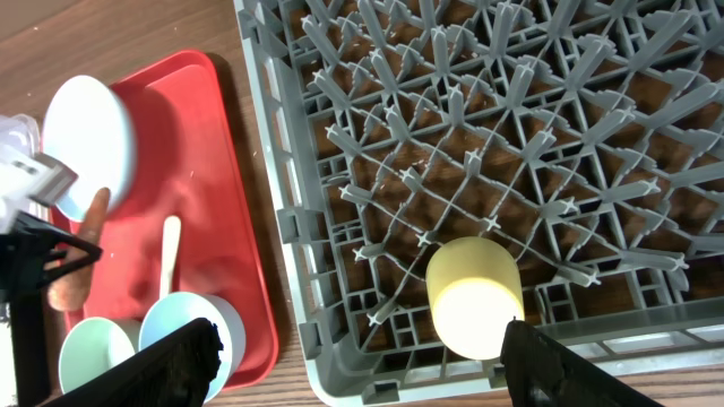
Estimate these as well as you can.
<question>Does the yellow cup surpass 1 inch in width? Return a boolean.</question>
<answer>true</answer>
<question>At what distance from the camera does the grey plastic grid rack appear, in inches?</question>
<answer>approximately 13.7 inches</answer>
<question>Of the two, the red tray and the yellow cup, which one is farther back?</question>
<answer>the red tray</answer>
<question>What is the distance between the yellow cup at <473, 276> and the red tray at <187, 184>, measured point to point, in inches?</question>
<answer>approximately 14.5 inches</answer>
